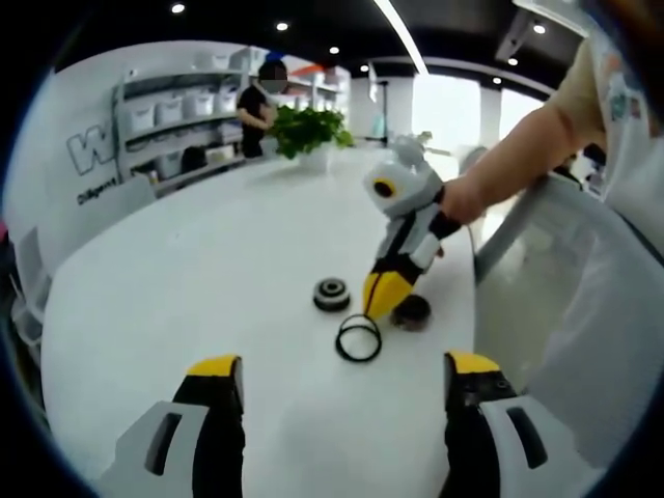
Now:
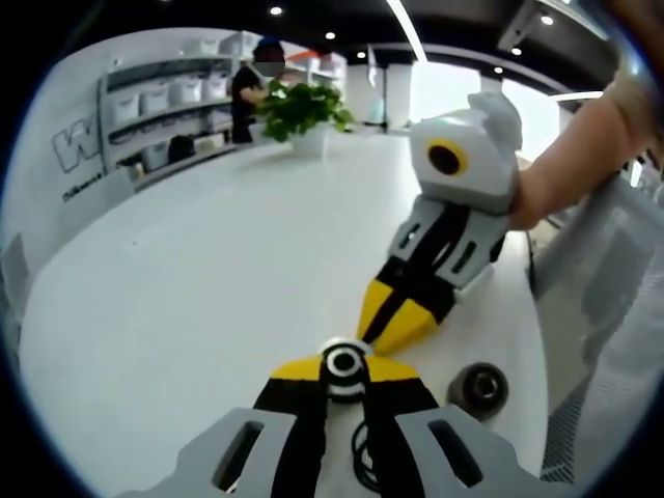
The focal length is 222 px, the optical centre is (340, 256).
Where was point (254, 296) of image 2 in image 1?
[280, 263]
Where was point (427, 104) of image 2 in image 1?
[427, 117]
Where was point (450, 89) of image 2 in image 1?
[450, 101]
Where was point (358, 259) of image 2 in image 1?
[346, 244]
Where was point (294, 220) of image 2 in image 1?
[304, 221]
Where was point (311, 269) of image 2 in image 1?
[316, 249]
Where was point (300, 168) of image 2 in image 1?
[307, 182]
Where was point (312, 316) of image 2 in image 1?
[316, 272]
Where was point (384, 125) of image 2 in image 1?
[384, 139]
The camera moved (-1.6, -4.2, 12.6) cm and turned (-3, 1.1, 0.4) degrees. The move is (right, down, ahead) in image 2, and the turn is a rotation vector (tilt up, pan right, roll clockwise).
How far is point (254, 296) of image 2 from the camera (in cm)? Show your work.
In image 1: (280, 263)
Lens distortion: small
With the camera's turn undone = (280, 263) rotated by (3, -1.1, -0.4) degrees = (275, 252)
Parallax in y = 252 - 296 = -44 px
Pixels from centre = 252 - 256 = -4 px
Depth = (focal length × move down - pixels from centre × move ahead) / parallax = (222 × (-4.2) - (-4) × 12.6) / (-44) = (-932.4 - (-50.4)) / (-44) = -882 / (-44) = 20.0 cm
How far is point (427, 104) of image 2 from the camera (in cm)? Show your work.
In image 1: (427, 117)
Lens distortion: too large to triangulate
Estimated depth ≈ 383.0 cm
